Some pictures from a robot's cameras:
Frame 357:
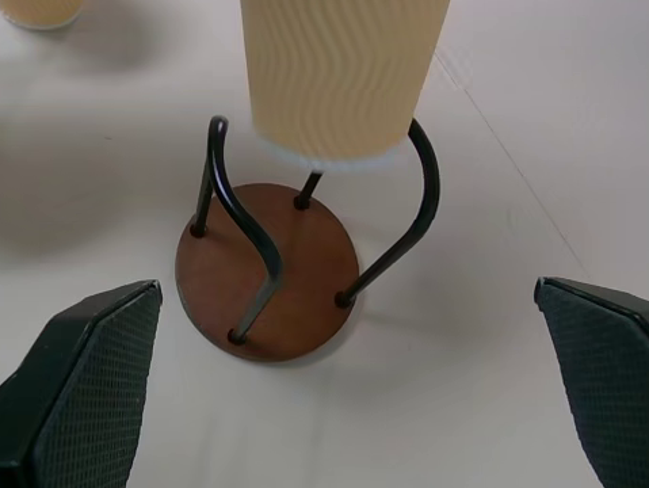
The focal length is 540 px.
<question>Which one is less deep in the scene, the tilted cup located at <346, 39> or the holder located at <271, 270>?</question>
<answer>tilted cup</answer>
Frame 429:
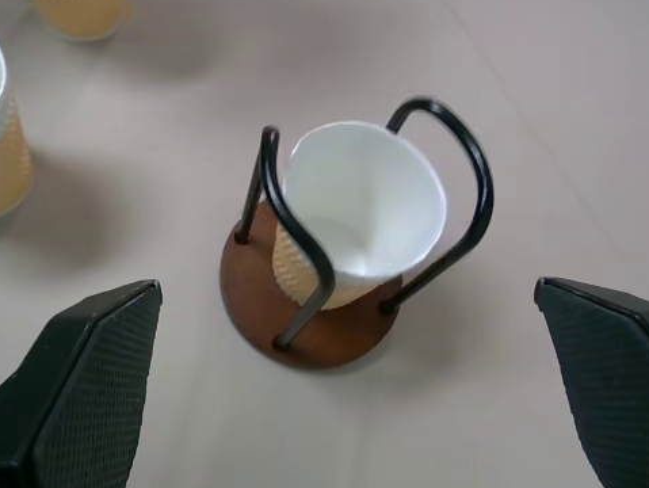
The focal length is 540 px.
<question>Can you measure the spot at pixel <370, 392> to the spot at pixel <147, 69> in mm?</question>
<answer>233</answer>
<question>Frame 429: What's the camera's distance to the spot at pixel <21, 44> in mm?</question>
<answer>310</answer>
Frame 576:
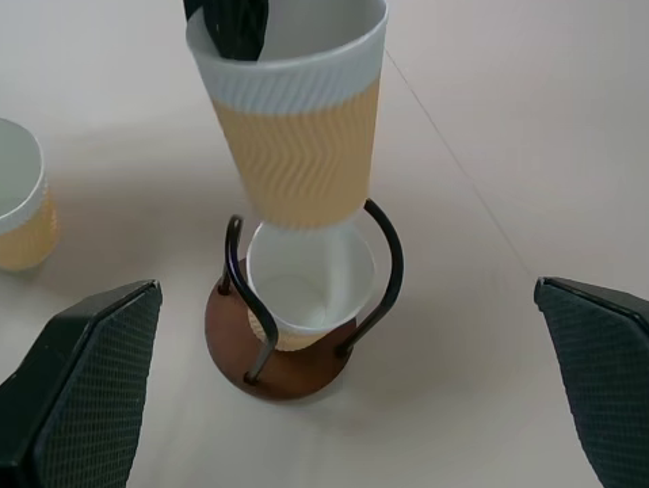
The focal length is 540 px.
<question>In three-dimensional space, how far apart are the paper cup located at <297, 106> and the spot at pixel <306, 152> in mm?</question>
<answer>22</answer>
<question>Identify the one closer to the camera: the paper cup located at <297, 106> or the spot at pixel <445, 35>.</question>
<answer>paper cup located at <297, 106></answer>
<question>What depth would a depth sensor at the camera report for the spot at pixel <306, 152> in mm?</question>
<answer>184</answer>
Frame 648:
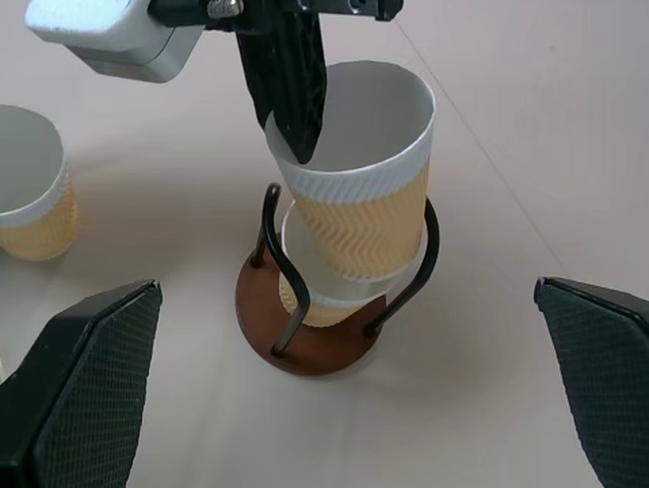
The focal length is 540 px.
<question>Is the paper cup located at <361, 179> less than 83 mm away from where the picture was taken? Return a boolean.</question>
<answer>false</answer>
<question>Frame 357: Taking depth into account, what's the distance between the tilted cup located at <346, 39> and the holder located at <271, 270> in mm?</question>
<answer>78</answer>
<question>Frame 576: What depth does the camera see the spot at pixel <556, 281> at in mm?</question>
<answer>102</answer>
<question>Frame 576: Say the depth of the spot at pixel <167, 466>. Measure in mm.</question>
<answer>313</answer>
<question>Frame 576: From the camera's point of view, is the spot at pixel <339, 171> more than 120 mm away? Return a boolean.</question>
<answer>true</answer>
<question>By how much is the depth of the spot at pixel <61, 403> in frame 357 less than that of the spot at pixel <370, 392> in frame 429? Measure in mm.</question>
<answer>219</answer>
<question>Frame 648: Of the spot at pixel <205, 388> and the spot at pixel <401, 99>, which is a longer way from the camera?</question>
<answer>spot at pixel <205, 388></answer>
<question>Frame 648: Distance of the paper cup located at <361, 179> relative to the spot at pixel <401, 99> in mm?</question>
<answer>47</answer>
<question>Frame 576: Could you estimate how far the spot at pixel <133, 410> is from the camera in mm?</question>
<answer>85</answer>
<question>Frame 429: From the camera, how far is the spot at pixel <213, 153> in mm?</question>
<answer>315</answer>
